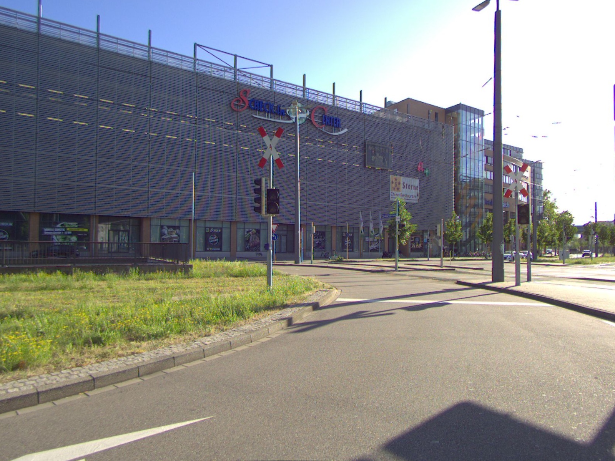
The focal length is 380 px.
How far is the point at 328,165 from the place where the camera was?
184 ft

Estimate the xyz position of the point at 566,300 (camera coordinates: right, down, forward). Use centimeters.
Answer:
(680, 179, 1034)

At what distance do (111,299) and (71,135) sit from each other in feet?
119

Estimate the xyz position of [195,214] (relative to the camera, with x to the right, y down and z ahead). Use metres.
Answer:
(-13.54, -1.84, 44.92)

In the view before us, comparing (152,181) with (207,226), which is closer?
(152,181)

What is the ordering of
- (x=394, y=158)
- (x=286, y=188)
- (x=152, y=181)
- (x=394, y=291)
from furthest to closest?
(x=394, y=158), (x=286, y=188), (x=152, y=181), (x=394, y=291)

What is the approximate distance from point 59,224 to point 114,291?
3360 centimetres

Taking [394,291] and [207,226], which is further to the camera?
[207,226]

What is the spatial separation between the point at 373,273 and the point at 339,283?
576 centimetres

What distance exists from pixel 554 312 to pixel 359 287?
5797mm

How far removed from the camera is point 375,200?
61.6 metres

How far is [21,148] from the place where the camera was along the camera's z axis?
35.6m

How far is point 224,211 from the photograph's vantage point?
1853 inches

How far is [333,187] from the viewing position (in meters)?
56.7

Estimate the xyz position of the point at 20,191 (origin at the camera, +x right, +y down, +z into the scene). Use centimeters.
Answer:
(-2792, -370, 3543)

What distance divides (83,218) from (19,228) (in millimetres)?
5753

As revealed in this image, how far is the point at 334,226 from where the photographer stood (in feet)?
188

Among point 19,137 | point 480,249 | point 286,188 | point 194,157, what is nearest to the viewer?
point 19,137

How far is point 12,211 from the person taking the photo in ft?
117

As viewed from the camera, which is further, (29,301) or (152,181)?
(152,181)

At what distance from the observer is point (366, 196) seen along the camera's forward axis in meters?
60.3

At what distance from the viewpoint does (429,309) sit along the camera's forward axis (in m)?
9.00

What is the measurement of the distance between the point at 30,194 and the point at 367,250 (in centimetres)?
4285
